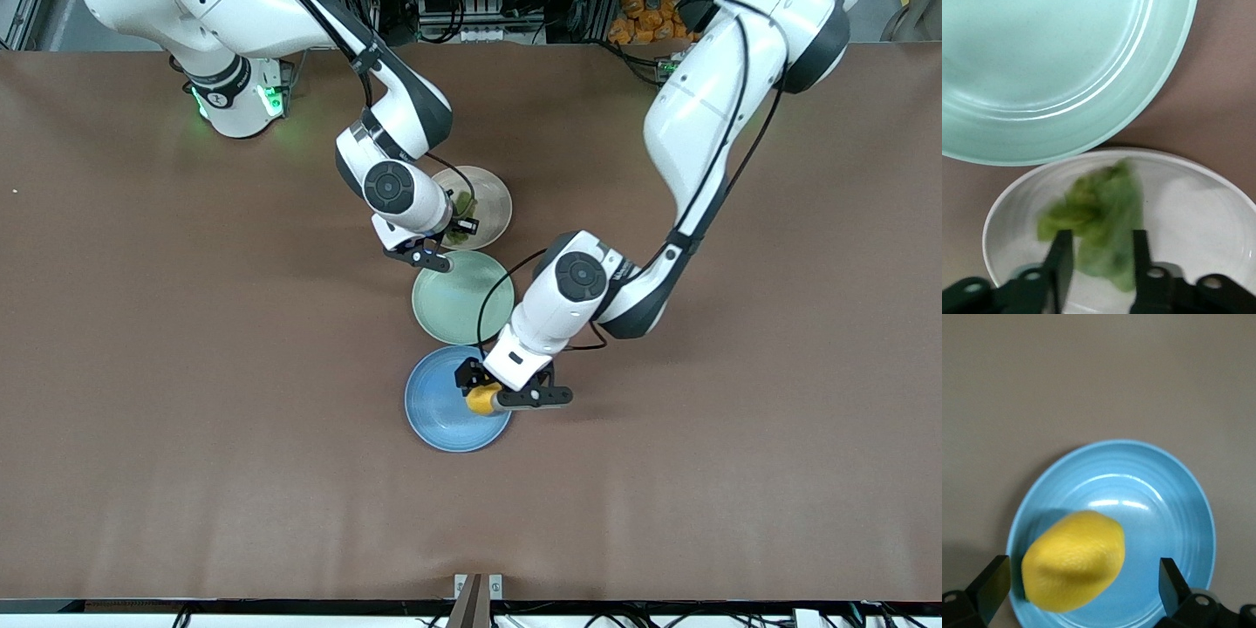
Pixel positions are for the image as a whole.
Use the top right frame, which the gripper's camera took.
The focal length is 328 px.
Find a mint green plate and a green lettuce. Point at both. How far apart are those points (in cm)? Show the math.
Mint green plate: at (1021, 32), depth ≈ 16.1 cm
Green lettuce: at (1100, 219), depth ≈ 18.8 cm
Offset across the image ≈ 10.6 cm
Depth offset = 18.8 − 16.1 = 2.7 cm
Total distance = √(offset across the image² + depth offset²) = √(10.6² + 2.7²) = 10.9 cm
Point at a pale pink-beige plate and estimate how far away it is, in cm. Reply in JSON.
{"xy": [1215, 227], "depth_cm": 21.0}
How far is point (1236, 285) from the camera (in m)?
0.11
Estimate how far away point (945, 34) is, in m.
0.16
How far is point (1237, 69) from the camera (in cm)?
17.0
